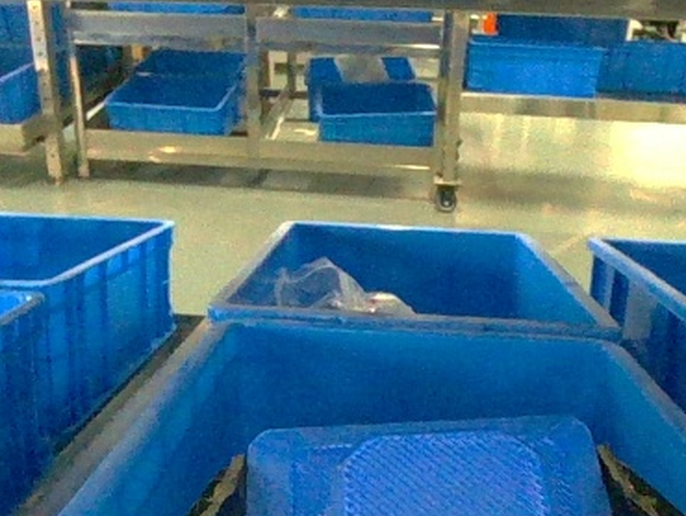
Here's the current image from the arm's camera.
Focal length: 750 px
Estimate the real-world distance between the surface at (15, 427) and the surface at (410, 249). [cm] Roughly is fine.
58 cm.

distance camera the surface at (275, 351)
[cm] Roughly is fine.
61 cm.

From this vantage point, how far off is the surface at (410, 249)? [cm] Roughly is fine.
104 cm.

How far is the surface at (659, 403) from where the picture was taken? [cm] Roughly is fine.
47 cm.

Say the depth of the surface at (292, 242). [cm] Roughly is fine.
102 cm.

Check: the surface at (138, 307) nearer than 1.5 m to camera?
Yes.

